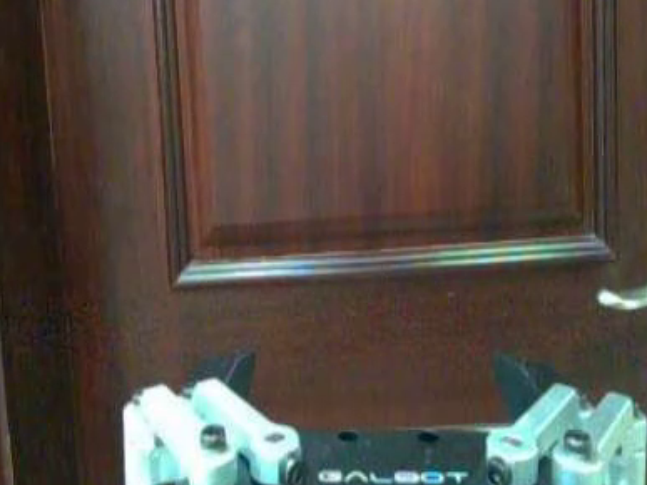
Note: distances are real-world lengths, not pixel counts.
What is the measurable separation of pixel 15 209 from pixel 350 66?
32.5 cm

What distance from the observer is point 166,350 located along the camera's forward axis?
571 millimetres

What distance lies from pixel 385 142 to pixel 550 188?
16.4cm

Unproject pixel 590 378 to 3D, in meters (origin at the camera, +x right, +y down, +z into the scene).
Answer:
(0.262, 0.099, 0.527)

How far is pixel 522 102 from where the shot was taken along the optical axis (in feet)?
1.674

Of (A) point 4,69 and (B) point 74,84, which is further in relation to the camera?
(B) point 74,84

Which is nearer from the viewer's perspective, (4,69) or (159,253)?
(4,69)

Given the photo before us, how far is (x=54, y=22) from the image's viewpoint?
543mm

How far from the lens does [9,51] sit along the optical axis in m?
0.500

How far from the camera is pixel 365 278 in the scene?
21.33 inches

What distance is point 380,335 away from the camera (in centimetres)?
54.6

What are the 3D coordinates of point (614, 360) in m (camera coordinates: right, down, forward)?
(0.284, 0.086, 0.522)

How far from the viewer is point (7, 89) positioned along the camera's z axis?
497 mm

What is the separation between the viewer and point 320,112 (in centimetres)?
53.4

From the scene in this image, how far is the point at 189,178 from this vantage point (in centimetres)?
55.4

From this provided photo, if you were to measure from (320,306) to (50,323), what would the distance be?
0.862 feet

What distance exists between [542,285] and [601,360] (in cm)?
8.0

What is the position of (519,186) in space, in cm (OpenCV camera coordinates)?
(19.2, -4.1, 52.0)

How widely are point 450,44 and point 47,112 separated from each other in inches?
15.85

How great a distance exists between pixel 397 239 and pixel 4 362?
362 millimetres
